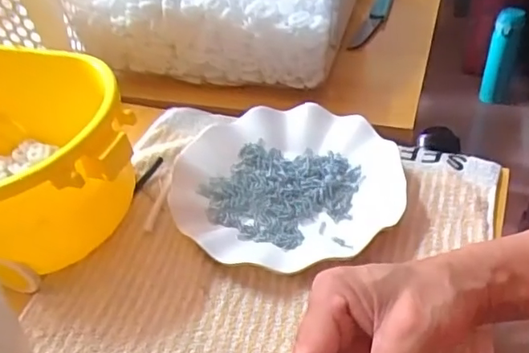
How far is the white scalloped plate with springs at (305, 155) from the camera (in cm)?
43.8
